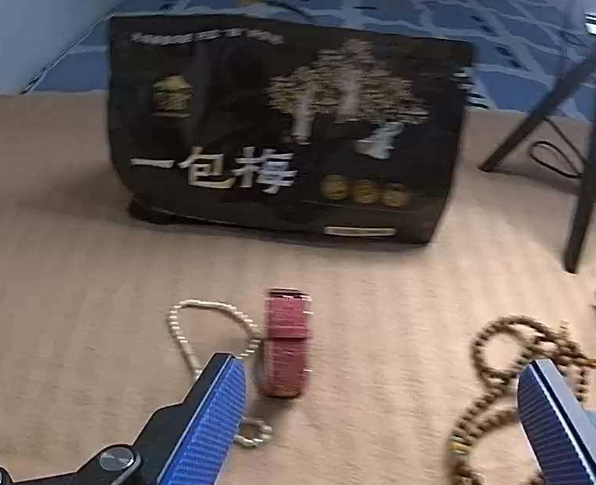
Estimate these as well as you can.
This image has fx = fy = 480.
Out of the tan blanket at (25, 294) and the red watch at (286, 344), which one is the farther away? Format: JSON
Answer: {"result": "tan blanket"}
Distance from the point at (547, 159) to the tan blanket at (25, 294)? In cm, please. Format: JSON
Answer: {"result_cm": 48.1}
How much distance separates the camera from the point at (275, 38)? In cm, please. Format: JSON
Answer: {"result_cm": 26.4}
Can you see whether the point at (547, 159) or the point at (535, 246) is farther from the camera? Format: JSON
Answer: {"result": "point at (547, 159)"}
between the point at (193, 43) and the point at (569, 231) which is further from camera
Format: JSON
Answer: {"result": "point at (569, 231)"}
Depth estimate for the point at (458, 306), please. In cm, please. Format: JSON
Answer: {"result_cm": 30.0}
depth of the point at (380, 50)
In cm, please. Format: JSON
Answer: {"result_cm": 25.9}
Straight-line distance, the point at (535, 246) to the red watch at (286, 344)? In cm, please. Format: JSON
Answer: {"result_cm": 23.3}
